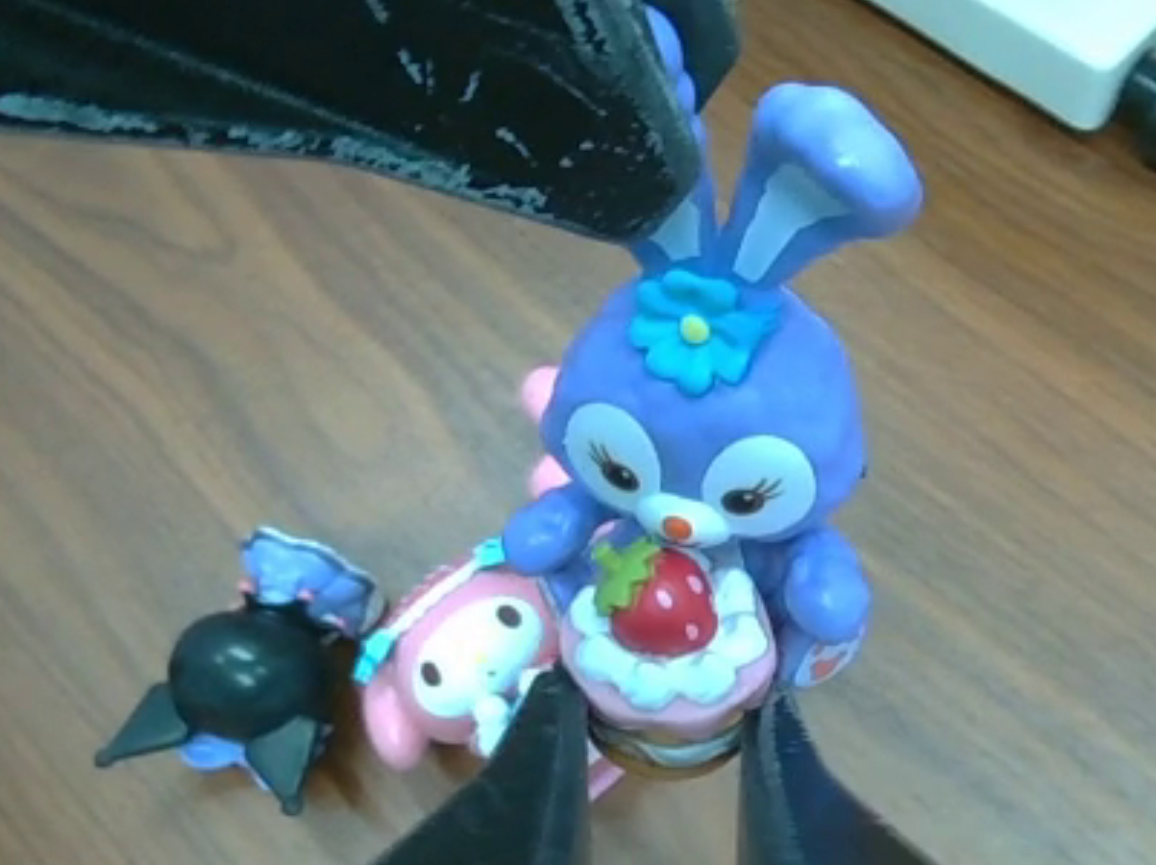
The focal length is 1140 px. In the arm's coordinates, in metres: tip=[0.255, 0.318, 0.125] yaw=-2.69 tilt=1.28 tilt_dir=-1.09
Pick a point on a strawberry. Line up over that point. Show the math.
Strawberry: pixel (658, 606)
Where the gripper would land: (666, 701)
Gap right in the image ≈ 0.003 m
Gap up in the image ≈ 0.003 m
Image right, in the arm's axes = (cos(yaw), sin(yaw)) = (cos(-2.69), sin(-2.69)) = (-0.900, -0.436)
Image up, in the arm's axes = (-sin(yaw), cos(yaw)) = (0.436, -0.900)
Move = gap right × image right + gap up × image up = 0.003 × (-0.900, -0.436) + 0.003 × (0.436, -0.900) = (-0.001, -0.004) m
Goal = tip + move = (0.255, 0.318) + (-0.001, -0.004) = (0.254, 0.314) m
Length of the move = √((-0.001)² + (-0.004)²) = 0.004 m
Lined up before moving (within 0.02 m)? 0.004 < 0.02, so yes
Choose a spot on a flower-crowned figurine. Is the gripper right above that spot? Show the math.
Flower-crowned figurine: pixel (701, 431)
Where the gripper would land: (666, 701)
Gap right in the image ≈ 0.009 m
Gap up in the image ≈ 0.016 m
Image right, in the arm's axes = (cos(yaw), sin(yaw)) = (cos(-2.69), sin(-2.69)) = (-0.900, -0.436)
Image up, in the arm's axes = (-sin(yaw), cos(yaw)) = (0.436, -0.900)
Move = gap right × image right + gap up × image up = 0.009 × (-0.900, -0.436) + 0.016 × (0.436, -0.900) = (-0.001, -0.018) m
Goal = tip + move = (0.255, 0.318) + (-0.001, -0.018) = (0.254, 0.300) m
Length of the move = √((-0.001)² + (-0.018)²) = 0.018 m
Lined up (within 0.02 m)? 0.018 < 0.02, so yes
